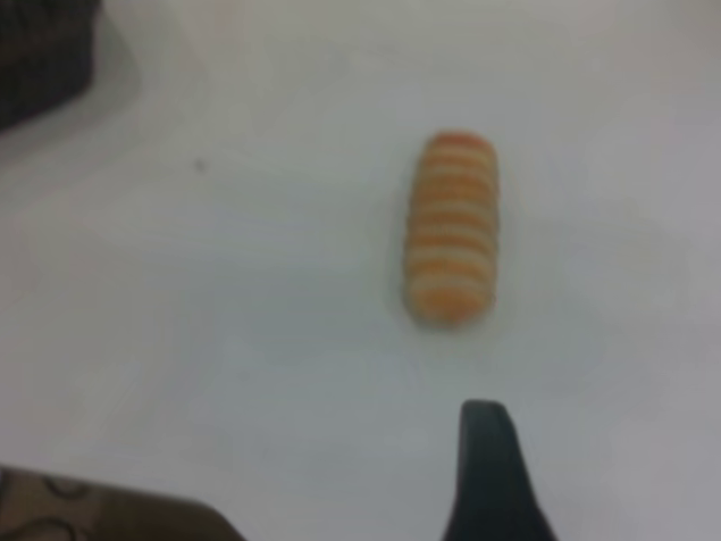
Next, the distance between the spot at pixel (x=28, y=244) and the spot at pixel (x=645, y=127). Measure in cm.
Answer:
about 48.3 centimeters
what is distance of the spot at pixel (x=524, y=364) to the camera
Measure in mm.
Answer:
about 464 millimeters
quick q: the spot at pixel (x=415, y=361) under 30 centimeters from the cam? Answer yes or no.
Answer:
no
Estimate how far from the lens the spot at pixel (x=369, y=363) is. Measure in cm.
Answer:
about 46.8 centimeters
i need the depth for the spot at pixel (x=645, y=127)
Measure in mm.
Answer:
about 553 millimeters
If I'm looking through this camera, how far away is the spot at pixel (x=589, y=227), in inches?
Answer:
about 20.1 inches
